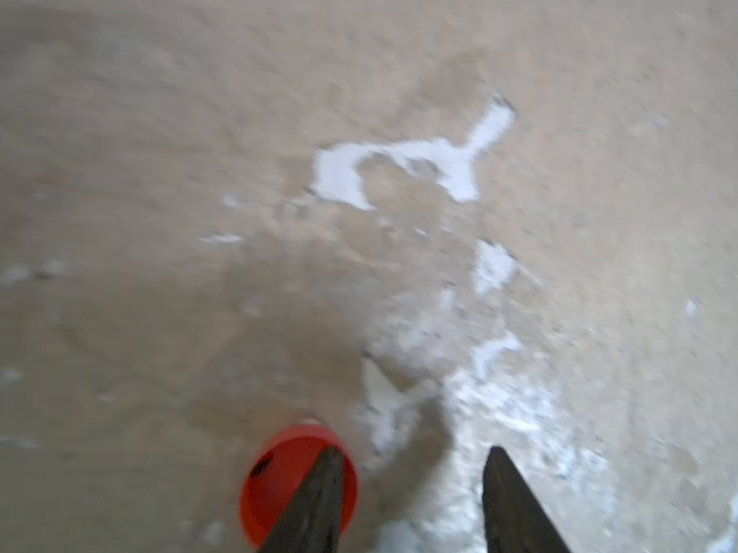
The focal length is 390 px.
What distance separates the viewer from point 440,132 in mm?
108

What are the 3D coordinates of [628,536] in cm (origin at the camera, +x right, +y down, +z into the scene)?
(8.2, 7.6, 12.0)

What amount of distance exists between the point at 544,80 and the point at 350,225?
7.4 cm

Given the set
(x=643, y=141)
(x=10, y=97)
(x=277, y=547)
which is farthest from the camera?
(x=643, y=141)

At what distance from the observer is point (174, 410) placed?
0.326ft

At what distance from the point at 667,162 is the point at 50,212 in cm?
17.4

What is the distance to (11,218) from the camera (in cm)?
9.4

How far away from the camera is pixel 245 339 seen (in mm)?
101

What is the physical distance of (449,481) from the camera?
0.110 metres

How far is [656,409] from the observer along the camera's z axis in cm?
12.1

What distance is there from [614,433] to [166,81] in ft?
0.508

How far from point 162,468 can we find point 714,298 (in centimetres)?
17.1

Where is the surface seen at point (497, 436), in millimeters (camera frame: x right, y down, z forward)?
(37, 42, 112)

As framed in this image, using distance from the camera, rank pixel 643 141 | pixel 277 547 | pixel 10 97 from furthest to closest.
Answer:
pixel 643 141 > pixel 10 97 > pixel 277 547

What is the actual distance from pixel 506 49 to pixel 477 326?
78mm

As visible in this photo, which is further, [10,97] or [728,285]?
[728,285]

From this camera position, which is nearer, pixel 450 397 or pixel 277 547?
pixel 277 547

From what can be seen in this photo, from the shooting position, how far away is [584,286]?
116mm

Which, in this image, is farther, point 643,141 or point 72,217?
point 643,141

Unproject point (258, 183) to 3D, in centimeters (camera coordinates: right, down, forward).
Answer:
(-2.7, -2.2, 10.1)

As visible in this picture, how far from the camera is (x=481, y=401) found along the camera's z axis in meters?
0.111

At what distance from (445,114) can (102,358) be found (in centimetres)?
10.1

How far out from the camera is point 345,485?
10.3 centimetres
